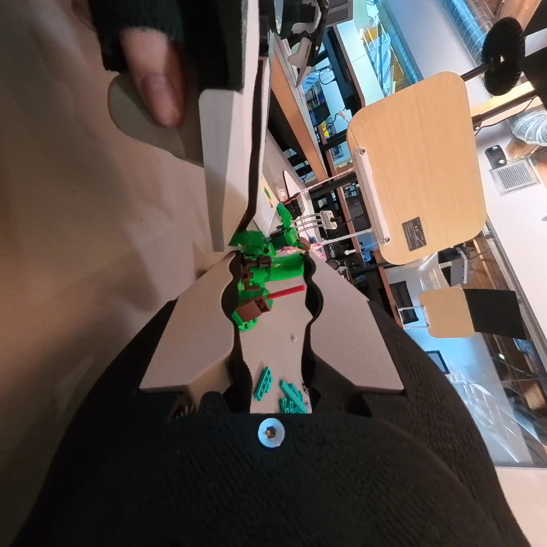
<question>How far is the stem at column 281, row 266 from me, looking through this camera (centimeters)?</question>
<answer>Approximately 14.3 centimeters.</answer>
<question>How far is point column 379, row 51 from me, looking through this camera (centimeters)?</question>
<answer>Approximately 454.6 centimeters.</answer>
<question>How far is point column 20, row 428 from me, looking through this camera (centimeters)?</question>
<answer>Approximately 7.8 centimeters.</answer>
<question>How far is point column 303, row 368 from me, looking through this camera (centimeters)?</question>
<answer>Approximately 8.0 centimeters.</answer>
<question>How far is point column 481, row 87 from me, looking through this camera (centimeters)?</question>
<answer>Approximately 310.3 centimeters.</answer>
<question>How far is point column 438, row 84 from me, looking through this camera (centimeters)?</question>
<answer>Approximately 43.8 centimeters.</answer>
